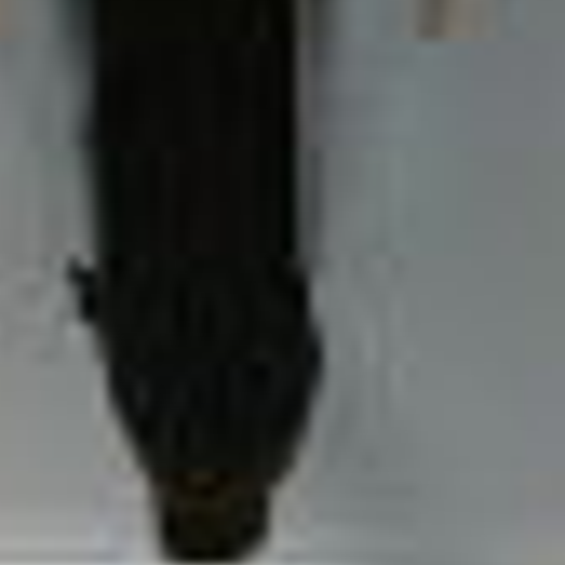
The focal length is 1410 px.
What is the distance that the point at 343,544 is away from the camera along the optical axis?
47.2cm

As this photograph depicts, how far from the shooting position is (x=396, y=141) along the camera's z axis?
0.370m

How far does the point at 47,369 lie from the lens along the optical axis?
16.22 inches

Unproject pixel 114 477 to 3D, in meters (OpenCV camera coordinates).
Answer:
(-0.052, 0.060, 0.444)

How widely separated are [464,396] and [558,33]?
0.126 m

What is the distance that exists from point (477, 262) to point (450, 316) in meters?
0.021

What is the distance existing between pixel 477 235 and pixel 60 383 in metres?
0.128

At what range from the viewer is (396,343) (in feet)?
1.369

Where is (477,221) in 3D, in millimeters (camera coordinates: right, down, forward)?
(53, -17, 390)

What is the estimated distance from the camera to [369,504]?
46.1 cm

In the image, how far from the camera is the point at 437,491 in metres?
0.459

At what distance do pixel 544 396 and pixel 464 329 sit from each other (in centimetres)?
3.9

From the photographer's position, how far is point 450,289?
1.328 feet

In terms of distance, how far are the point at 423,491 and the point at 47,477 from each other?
119 mm

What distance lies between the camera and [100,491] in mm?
447

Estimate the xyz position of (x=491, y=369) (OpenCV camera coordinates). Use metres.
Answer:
(0.062, 0.026, 0.427)

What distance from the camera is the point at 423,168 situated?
0.377 metres
